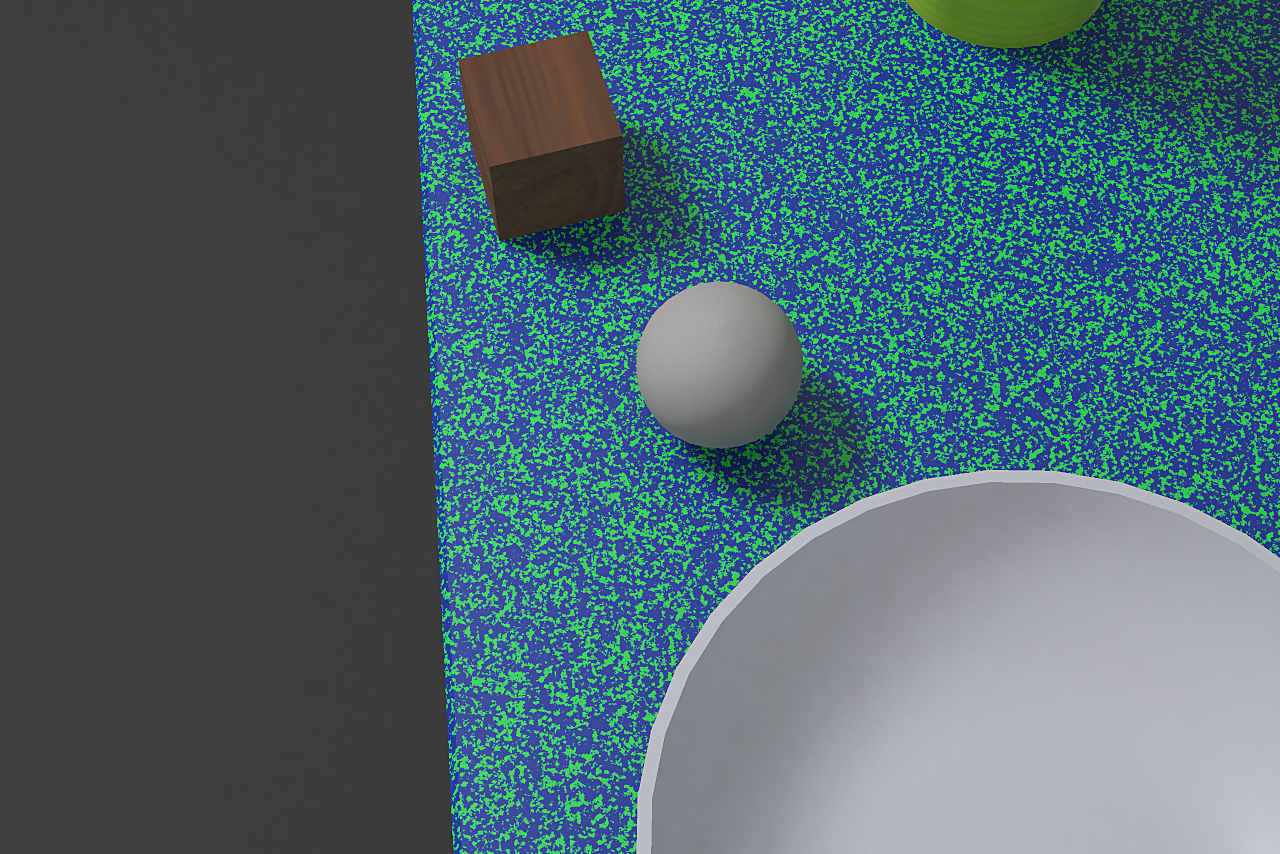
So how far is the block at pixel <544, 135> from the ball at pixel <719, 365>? Straight-line distance, the block at pixel <544, 135> to the ball at pixel <719, 365>: 7.9 centimetres.
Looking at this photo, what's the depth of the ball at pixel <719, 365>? The depth of the ball at pixel <719, 365> is 48.4 centimetres.
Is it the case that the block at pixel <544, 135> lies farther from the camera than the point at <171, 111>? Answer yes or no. No.
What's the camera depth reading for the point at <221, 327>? The range from the camera to the point at <221, 327> is 130.8 centimetres.
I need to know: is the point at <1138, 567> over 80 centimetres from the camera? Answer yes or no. No.
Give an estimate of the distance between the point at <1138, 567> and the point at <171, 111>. The 3D distance between the point at <1138, 567> and the point at <171, 111> comes to 103.0 centimetres.
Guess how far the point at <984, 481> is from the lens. In camera coordinates, the point at <984, 481> has a depth of 46.9 centimetres.
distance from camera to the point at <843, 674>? In camera coordinates, the point at <843, 674> has a depth of 47.7 centimetres.
